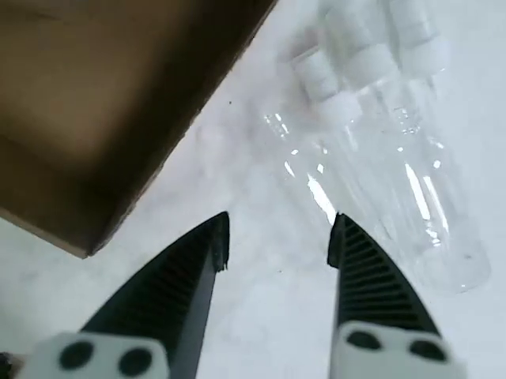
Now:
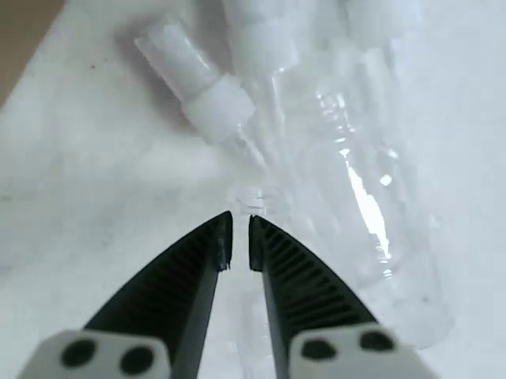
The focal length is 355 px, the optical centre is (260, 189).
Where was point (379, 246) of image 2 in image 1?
[424, 228]
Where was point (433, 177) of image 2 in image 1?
[460, 173]
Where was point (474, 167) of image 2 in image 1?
[488, 165]
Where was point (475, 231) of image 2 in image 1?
[494, 212]
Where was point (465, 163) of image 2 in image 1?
[481, 162]
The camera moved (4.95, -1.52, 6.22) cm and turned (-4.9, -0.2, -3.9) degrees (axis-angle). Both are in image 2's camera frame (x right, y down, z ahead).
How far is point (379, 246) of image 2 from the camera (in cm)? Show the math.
In image 1: (424, 228)
Lens distortion: small
Without the rotation = (424, 228) rotated by (4.9, 0.2, 3.9) degrees = (422, 209)
Parallax in x = 422 - 379 = 43 px
Pixels from centre = 422 - 260 = 162 px
Depth = (focal length * move right - pixels from centre * move ahead) / parallax = (355 * 4.95 - 162 * 6.22) / 43 = (1757.25 - 1007.64) / 43 = 749.61 / 43 = 17.4 cm
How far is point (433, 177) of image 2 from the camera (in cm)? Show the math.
In image 1: (460, 173)
Lens distortion: small
Without the rotation = (460, 173) rotated by (4.9, 0.2, 3.9) degrees = (464, 156)
Parallax in x = 464 - 433 = 31 px
Pixels from centre = 464 - 260 = 204 px
Depth = (focal length * move right - pixels from centre * move ahead) / parallax = (355 * 4.95 - 204 * 6.22) / 31 = (1757.25 - 1268.88) / 31 = 488.37 / 31 = 15.8 cm
